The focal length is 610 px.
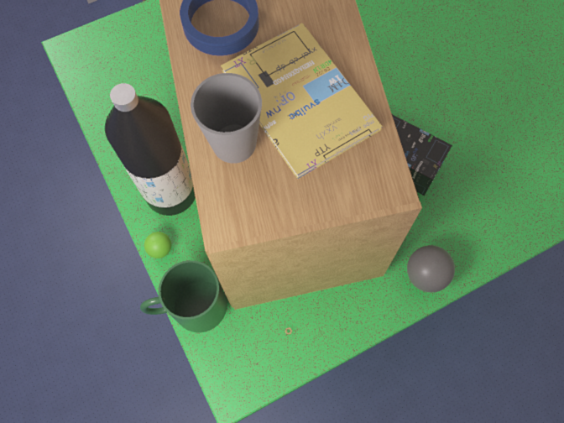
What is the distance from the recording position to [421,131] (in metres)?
0.992

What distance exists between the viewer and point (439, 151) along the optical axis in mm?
979

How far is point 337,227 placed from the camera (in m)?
0.687

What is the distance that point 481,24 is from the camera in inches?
45.20

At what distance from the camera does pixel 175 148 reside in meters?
0.860

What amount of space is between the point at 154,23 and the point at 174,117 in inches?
8.12

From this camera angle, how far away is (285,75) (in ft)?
2.419

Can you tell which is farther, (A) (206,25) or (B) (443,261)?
(B) (443,261)

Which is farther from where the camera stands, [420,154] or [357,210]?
[420,154]

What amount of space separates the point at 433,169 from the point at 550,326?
110.3cm

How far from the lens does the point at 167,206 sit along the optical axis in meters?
0.981

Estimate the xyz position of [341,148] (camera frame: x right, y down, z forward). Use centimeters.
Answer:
(6.9, -7.2, 70.2)

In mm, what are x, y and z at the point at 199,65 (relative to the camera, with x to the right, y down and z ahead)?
(-102, -180, 756)

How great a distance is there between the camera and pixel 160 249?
964 mm

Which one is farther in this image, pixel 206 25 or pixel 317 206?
pixel 206 25

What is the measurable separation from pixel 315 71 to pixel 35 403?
1455 millimetres

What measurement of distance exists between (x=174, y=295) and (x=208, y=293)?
0.052 metres
